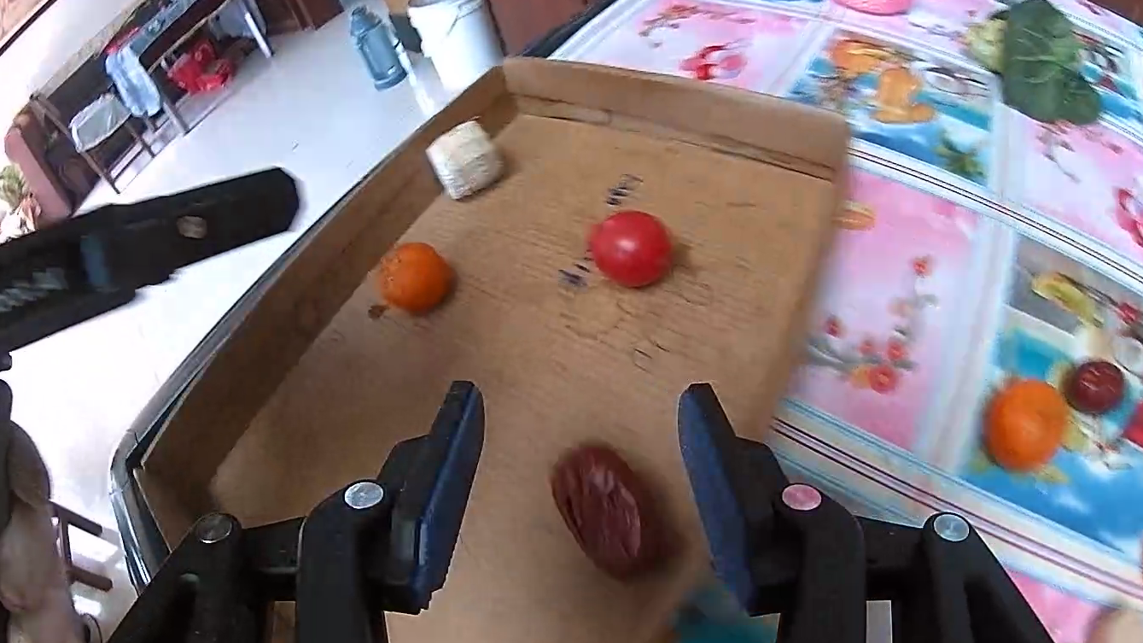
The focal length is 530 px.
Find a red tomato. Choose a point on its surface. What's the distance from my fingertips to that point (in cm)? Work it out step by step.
Where the fingertips would meet: at (582, 402), depth ≈ 12.9 cm
Red tomato: at (630, 244), depth ≈ 19.9 cm
Ahead = object depth - fingertip depth = 19.9 - 12.9 = 7.0 cm
Right of the fingertips ≈ 1.9 cm
Down from the fingertips ≈ -4.2 cm
Distance = √(ahead² + right² + down²) = √(7.0² + 1.9² + (-4.2)²) = 8.4 cm
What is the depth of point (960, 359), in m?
0.163
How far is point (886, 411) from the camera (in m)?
0.161
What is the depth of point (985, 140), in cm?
22.8
